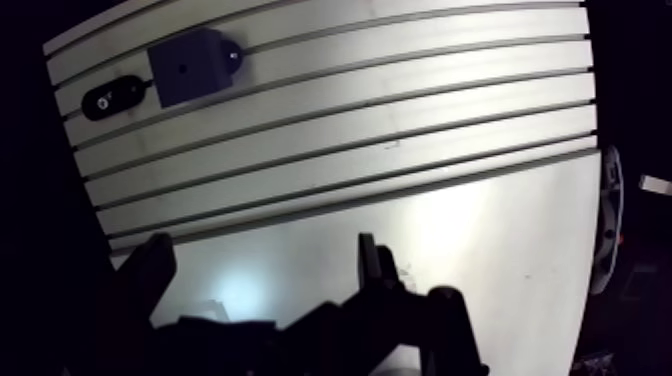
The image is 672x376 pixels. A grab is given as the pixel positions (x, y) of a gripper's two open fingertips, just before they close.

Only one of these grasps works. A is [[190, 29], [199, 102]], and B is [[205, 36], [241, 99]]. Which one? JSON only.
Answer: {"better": "A", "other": "finger_hits_object"}

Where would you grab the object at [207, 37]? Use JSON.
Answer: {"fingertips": [[190, 29], [208, 100]]}

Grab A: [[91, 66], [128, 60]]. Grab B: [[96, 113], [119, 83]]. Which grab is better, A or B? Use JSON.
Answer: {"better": "B", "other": "misses"}

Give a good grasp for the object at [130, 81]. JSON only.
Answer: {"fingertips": [[102, 77], [110, 125]]}

